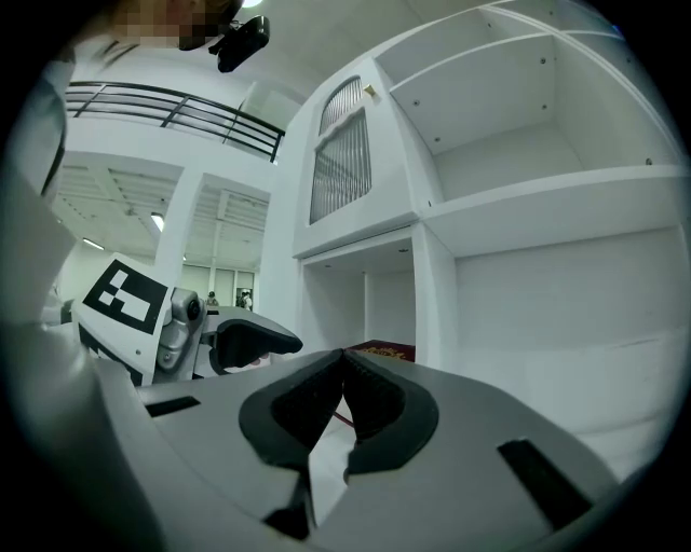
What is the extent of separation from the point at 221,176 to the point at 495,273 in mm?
2153

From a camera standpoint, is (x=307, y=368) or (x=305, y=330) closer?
(x=307, y=368)

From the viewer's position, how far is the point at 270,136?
1.85 metres

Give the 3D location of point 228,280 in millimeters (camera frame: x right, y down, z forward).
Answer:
(-4145, 254, 5035)

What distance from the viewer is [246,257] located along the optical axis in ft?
13.39

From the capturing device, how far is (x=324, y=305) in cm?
39.6

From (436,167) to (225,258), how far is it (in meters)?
5.14

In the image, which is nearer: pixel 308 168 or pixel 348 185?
pixel 348 185

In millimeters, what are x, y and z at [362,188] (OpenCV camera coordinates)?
(26, -135, 240)

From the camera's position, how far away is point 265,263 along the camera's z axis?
1.43m

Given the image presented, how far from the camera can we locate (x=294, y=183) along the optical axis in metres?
1.16

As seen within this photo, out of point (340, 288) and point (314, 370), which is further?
point (340, 288)

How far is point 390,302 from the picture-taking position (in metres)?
0.45

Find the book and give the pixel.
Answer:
(381,350)

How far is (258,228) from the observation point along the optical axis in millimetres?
2806

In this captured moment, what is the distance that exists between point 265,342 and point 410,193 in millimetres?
243

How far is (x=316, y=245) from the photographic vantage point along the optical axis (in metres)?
0.30

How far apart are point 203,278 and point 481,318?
621.8 centimetres
